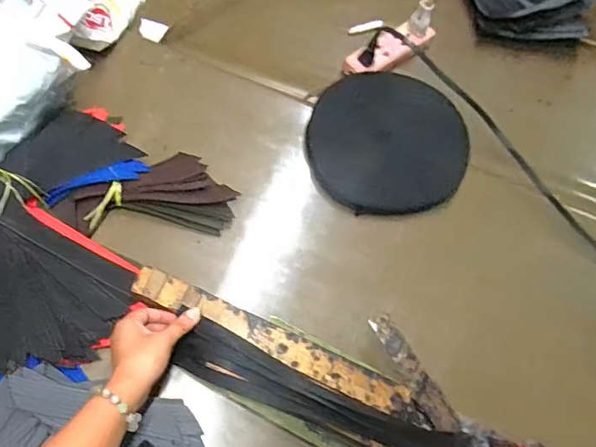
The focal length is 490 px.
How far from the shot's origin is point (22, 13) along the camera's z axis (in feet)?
1.767

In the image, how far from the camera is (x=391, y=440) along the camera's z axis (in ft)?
1.654

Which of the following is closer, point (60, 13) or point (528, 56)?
point (60, 13)

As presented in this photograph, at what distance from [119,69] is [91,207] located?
23.6 centimetres

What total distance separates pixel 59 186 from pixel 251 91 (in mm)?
316

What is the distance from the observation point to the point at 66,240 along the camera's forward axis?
1.708 ft

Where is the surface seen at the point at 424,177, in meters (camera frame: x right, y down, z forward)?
(0.154, -0.053, 0.683)

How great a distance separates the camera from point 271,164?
2.194 feet

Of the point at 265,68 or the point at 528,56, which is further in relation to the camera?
the point at 528,56

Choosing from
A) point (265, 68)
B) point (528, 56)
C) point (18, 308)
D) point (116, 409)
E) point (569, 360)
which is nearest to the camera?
point (116, 409)

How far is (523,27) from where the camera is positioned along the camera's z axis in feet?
2.831

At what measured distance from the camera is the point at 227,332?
517 millimetres

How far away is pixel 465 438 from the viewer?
507mm

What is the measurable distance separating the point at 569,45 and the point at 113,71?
68.9 centimetres

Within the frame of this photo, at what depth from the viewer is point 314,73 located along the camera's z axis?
2.540 ft

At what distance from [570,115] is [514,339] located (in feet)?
1.418

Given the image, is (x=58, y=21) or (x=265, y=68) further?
(x=265, y=68)

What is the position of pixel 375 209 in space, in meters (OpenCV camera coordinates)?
(0.096, -0.013, 0.682)

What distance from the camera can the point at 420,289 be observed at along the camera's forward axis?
0.622m

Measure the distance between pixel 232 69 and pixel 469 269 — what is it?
0.431 meters

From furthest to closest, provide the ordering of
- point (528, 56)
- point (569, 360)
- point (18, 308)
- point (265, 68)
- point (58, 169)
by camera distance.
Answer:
point (528, 56) → point (265, 68) → point (569, 360) → point (58, 169) → point (18, 308)

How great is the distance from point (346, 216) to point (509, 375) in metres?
0.272

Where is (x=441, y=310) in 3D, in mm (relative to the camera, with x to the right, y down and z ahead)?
(165, 107, 613)
